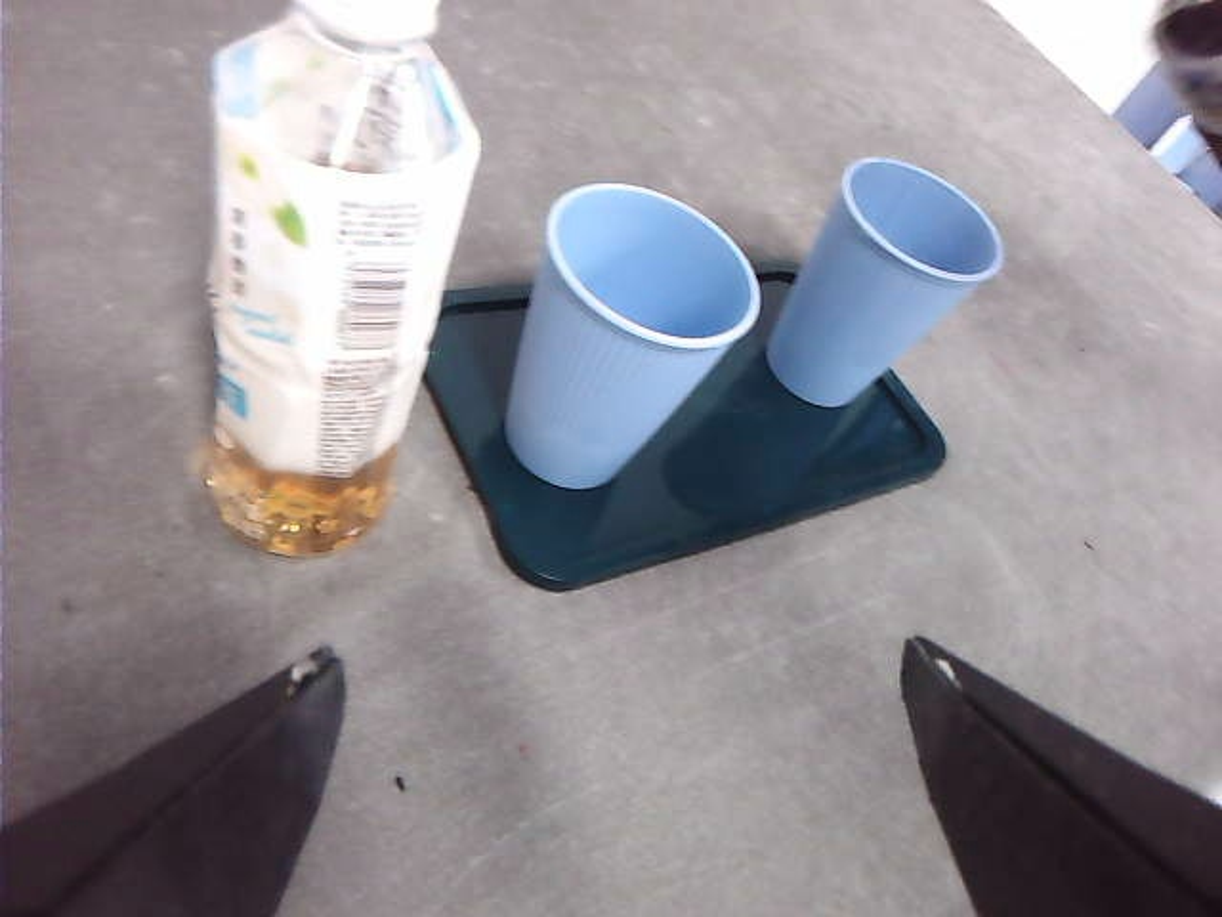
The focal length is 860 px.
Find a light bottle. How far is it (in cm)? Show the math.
Pixel: (333, 287)
Opposite edges: (208, 274), (445, 281)
Apparent span = √((445 - 208)² + (281 - 274)²) = 237 px
Actual span ≈ 6.2 cm
Depth = focal length × actual span / apparent span = 860 × 6.2 / 237 = 22.5 cm
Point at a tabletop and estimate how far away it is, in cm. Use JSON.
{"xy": [726, 688], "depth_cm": 35.2}
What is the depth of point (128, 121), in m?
0.419
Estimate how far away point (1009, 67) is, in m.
0.891
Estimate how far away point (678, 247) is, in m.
0.352
